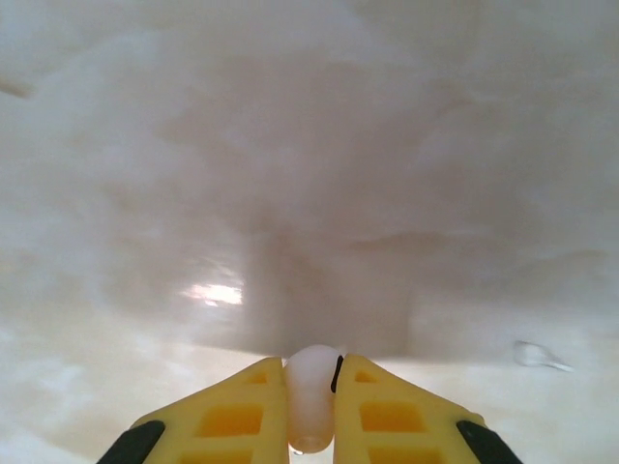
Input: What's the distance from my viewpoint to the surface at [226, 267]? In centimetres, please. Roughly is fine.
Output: The surface at [226, 267] sits about 9 centimetres away.
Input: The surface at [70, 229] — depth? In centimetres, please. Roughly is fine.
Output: Somewhere near 9 centimetres.
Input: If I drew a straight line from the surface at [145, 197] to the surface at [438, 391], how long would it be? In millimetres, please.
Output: Roughly 91 millimetres.
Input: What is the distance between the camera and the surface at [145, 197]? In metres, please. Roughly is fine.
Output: The depth is 0.09 metres.
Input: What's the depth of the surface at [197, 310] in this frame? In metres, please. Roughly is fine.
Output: Somewhere near 0.10 metres.
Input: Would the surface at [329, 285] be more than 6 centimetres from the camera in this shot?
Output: Yes
